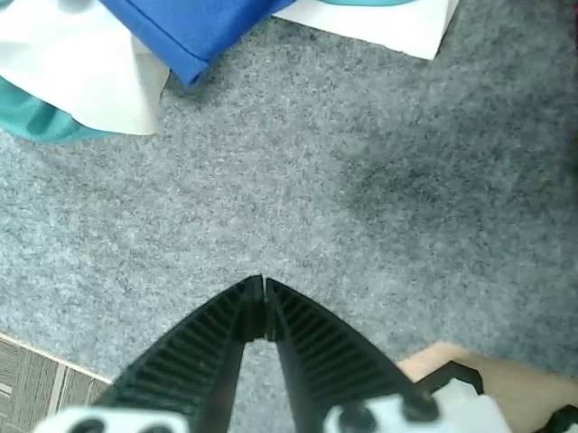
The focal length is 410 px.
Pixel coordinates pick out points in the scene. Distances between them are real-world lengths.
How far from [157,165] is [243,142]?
0.043 meters

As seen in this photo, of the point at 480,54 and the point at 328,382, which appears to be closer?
the point at 328,382

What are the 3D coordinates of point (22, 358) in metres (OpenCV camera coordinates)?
(-0.688, 0.367, 1.059)

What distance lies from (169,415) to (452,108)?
147 mm

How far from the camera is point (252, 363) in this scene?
20.4 centimetres

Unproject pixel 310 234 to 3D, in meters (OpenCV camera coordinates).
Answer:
(0.011, 0.008, 0.184)

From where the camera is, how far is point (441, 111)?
164mm

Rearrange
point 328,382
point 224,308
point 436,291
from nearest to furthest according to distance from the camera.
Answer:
point 328,382
point 224,308
point 436,291

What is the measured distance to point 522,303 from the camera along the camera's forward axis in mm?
173

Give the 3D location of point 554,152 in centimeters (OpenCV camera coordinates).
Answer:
(10.5, -2.5, 16.0)

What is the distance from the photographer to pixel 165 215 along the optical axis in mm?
194

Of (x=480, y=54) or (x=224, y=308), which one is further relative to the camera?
(x=480, y=54)

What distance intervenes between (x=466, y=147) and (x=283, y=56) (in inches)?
3.29

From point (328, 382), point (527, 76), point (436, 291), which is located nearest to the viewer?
point (328, 382)

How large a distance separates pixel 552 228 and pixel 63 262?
227 millimetres

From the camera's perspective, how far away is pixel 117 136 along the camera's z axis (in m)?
0.190

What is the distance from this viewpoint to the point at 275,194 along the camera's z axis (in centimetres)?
18.3

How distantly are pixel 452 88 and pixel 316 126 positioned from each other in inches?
2.19

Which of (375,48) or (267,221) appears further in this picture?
(267,221)

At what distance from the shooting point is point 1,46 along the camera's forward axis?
4.45 inches

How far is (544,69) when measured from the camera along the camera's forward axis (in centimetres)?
15.5

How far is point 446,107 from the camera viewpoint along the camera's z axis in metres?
0.163

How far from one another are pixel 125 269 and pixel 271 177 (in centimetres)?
8.9
